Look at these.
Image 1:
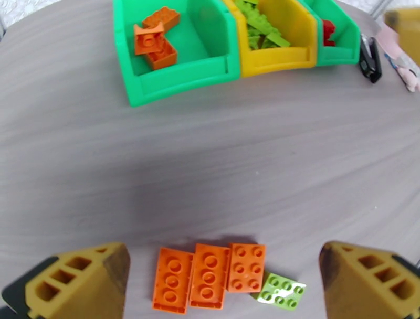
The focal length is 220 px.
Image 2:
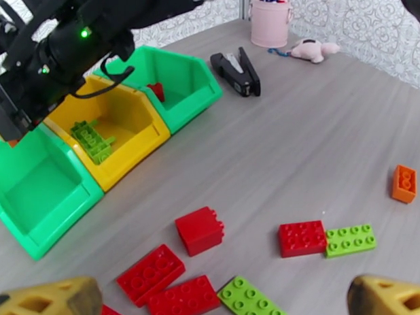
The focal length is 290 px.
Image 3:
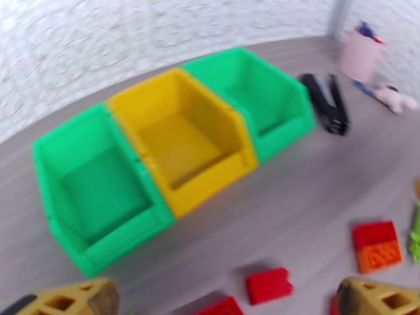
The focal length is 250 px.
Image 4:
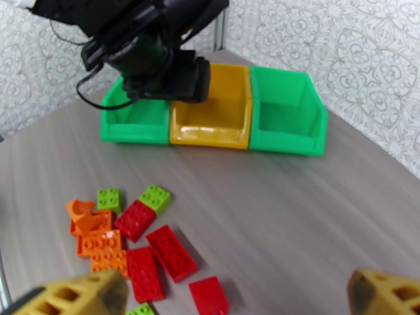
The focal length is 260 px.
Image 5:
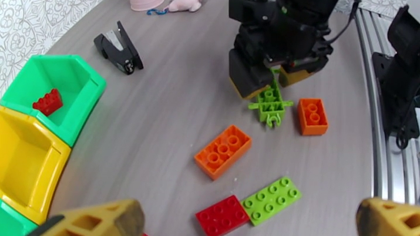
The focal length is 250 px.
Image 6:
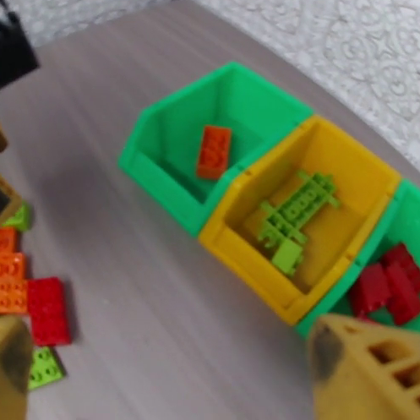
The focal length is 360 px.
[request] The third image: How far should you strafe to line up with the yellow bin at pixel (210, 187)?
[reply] Seen from the wrist camera, the yellow bin at pixel (210, 187) is offset from the fingertips by 0.013 metres left.
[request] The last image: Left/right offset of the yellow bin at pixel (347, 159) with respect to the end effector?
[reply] To line the gripper up with the yellow bin at pixel (347, 159), it needs to move 0.182 metres right.
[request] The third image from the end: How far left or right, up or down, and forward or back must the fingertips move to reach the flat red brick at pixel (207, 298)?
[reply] Measured from the fingertips in the gripper frame, the flat red brick at pixel (207, 298) lies 0.036 metres left, 0.142 metres down and 0.083 metres forward.
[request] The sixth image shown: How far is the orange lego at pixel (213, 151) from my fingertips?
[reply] Distance from the claw tips to the orange lego at pixel (213, 151) is estimated at 0.315 metres.
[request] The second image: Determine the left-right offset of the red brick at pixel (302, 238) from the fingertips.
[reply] The left/right displacement of the red brick at pixel (302, 238) relative to the tool tip is 0.085 metres right.
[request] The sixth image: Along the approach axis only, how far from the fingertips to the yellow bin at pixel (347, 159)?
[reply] Measured along the approach axis, the fingertips are short of the yellow bin at pixel (347, 159) by 0.251 metres.
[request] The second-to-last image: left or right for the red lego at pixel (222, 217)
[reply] Compared with the jaws, the red lego at pixel (222, 217) is off to the left.
